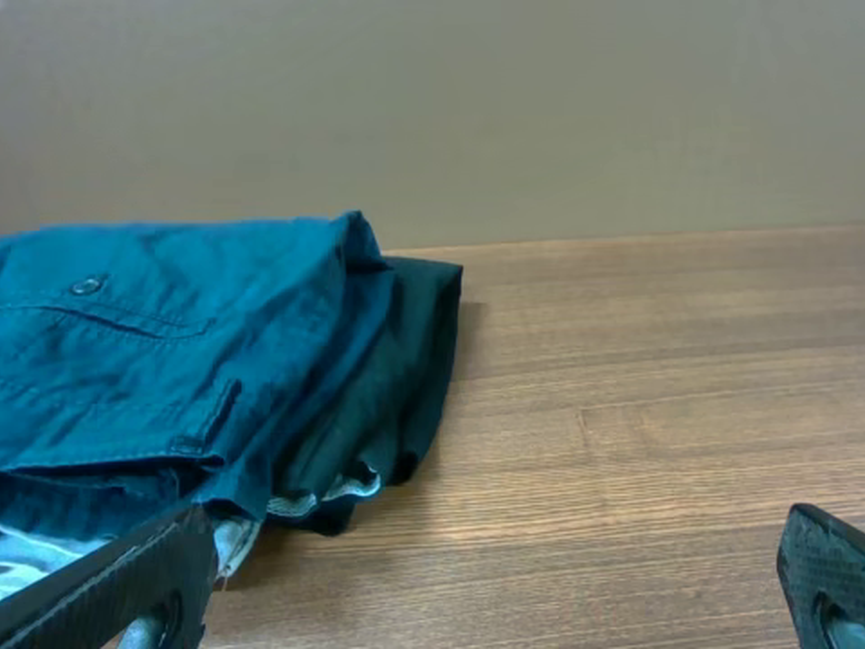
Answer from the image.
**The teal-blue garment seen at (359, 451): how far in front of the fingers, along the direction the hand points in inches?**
About 6.2 inches

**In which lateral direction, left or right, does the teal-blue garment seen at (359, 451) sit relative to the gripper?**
Left

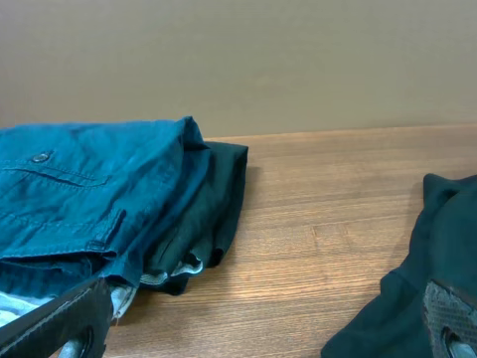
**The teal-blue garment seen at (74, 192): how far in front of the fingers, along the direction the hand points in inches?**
About 7.1 inches

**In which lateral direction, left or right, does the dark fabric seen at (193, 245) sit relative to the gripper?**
Left

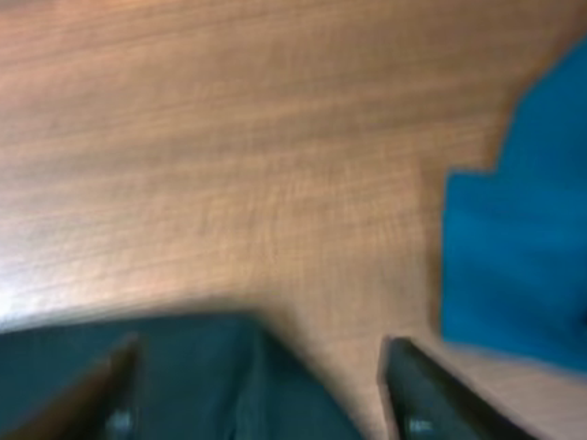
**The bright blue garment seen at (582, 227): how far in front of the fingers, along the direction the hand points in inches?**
About 4.0 inches

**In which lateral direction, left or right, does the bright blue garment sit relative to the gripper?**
Right

